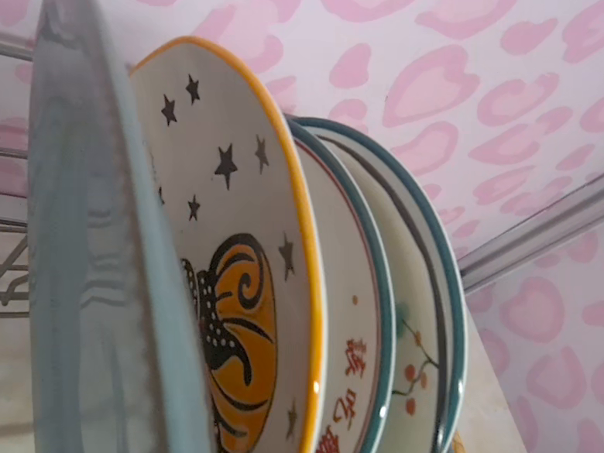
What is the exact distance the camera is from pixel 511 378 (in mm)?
691

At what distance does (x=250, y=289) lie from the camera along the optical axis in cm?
18.2

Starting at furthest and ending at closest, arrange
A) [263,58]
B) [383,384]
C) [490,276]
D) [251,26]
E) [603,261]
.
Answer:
1. [490,276]
2. [603,261]
3. [263,58]
4. [251,26]
5. [383,384]

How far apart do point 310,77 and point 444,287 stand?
0.20m

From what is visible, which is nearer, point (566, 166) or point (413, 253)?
point (413, 253)

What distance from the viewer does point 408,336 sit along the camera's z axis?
204 mm

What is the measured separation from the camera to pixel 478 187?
0.58 m

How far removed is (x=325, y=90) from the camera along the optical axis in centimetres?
39.1

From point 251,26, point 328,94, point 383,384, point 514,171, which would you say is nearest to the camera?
point 383,384

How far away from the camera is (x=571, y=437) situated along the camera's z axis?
0.64m

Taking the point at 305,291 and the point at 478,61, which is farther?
the point at 478,61

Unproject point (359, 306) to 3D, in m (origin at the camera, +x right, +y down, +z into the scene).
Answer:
(0.020, 0.029, 0.208)

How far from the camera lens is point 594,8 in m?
0.41

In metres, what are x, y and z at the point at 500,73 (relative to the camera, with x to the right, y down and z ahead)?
(0.142, -0.106, 0.435)

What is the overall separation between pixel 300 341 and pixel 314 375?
0.039ft

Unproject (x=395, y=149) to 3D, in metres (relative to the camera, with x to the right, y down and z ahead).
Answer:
(0.074, -0.061, 0.480)

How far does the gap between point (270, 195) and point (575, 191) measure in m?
0.56

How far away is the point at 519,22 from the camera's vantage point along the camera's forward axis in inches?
15.58

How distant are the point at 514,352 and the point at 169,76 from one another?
0.60m

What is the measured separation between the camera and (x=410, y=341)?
0.20m

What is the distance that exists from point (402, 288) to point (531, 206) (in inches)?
18.99

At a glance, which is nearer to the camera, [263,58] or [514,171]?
[263,58]

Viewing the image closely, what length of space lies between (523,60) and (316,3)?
182 mm
